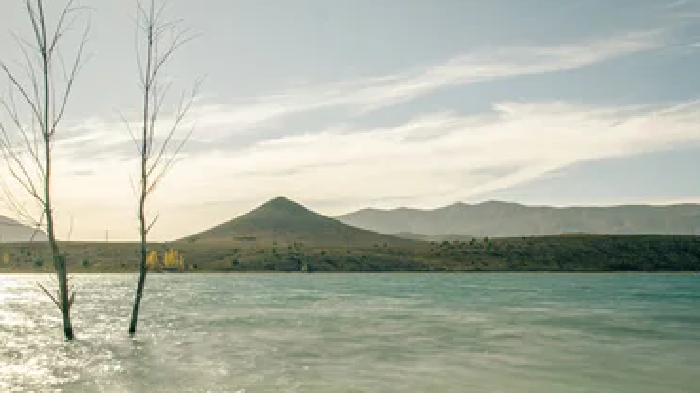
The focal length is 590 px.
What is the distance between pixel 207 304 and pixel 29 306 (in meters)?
10.9

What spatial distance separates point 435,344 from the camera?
19663 mm

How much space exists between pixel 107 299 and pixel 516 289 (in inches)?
1542

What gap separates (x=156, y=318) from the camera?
2937 centimetres

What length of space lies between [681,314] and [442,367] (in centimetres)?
2488

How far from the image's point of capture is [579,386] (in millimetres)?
12651

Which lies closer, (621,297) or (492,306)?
(492,306)

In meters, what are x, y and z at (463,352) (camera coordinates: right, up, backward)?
(3.46, -4.76, -17.84)

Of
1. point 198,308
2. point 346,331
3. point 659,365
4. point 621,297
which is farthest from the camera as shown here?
point 621,297

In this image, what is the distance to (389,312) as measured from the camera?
1321 inches

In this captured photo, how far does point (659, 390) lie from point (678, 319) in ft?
67.2

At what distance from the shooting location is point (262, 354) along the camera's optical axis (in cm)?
1719

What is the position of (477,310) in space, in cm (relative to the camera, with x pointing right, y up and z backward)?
(742, -671, -3439)

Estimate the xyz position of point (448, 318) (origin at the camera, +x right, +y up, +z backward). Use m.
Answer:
(4.98, -6.18, -29.69)

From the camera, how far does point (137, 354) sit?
56.5ft

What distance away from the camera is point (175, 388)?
40.0 ft

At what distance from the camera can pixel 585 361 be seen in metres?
16.2

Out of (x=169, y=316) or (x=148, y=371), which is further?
(x=169, y=316)

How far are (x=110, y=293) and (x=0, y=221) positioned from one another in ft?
133

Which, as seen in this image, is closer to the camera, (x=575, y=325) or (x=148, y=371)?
(x=148, y=371)

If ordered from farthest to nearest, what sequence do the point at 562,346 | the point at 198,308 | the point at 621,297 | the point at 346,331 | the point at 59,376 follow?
the point at 621,297, the point at 198,308, the point at 346,331, the point at 562,346, the point at 59,376

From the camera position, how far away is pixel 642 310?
3594cm

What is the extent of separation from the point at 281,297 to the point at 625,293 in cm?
3225
